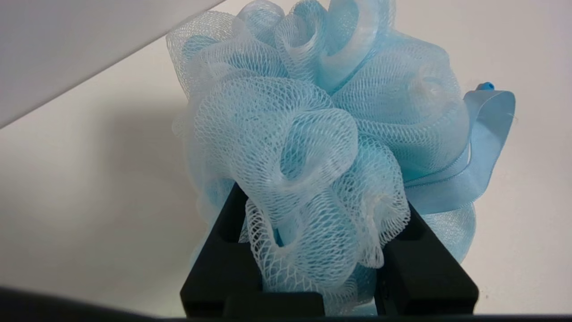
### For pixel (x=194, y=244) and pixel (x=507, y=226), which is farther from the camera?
pixel (x=507, y=226)

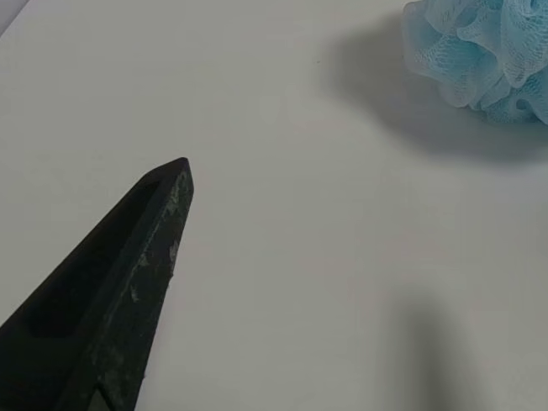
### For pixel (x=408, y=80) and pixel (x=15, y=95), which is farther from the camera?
pixel (x=15, y=95)

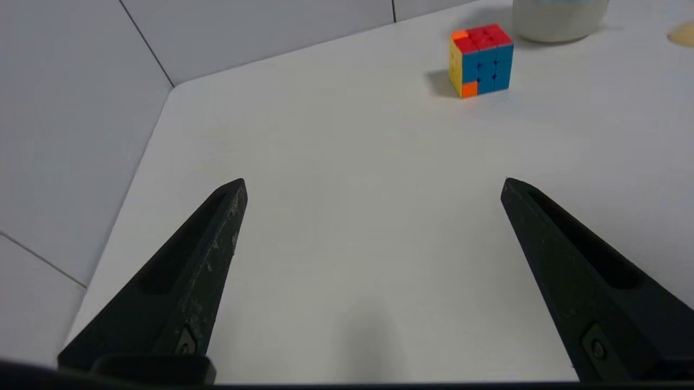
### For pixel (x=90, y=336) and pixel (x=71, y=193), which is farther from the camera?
pixel (x=71, y=193)

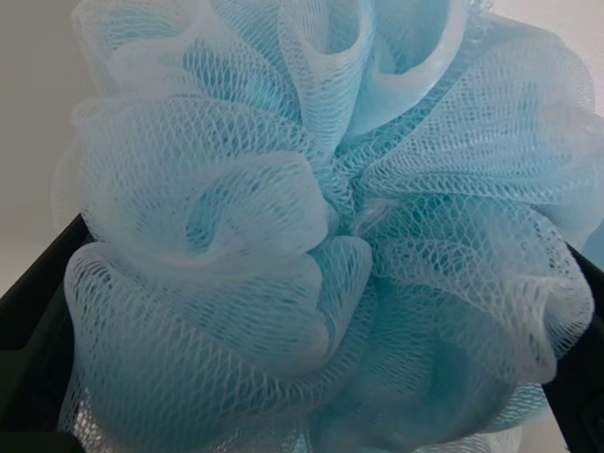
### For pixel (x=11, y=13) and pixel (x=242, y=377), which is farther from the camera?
pixel (x=11, y=13)

